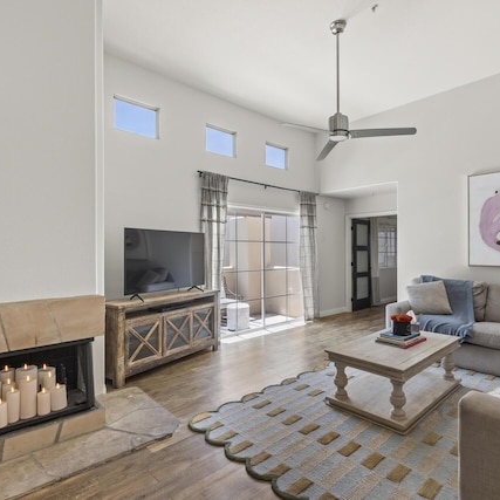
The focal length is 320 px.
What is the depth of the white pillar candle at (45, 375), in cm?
228.7
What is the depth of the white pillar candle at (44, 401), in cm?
221.7
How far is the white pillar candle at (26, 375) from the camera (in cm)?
221.7
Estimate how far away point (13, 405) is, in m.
2.111
